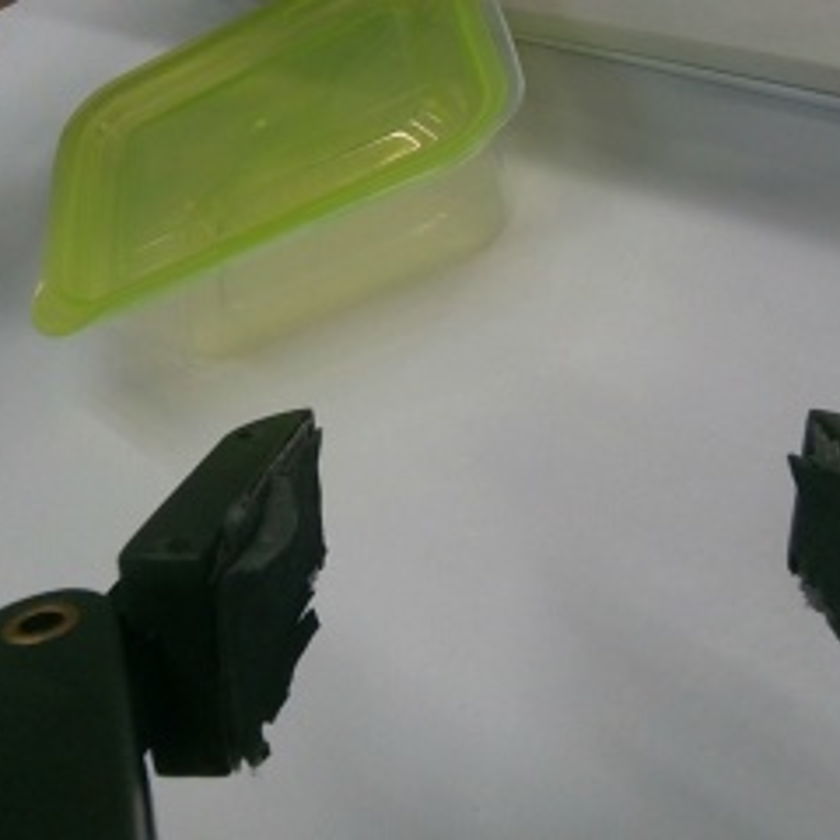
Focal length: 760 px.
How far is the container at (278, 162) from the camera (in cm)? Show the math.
Actual size ≈ 15.3 cm
Edge pixels: (44, 263), (517, 70)
Size in pixels = sqrt((517 - 44)^2 + (263 - 70)^2) = 511 px
Depth = focal length * actual size / size in pixels = 760 * 15.3 / 511 = 22.8 cm
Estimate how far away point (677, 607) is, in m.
0.176
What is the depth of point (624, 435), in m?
0.199
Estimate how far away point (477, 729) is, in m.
0.178
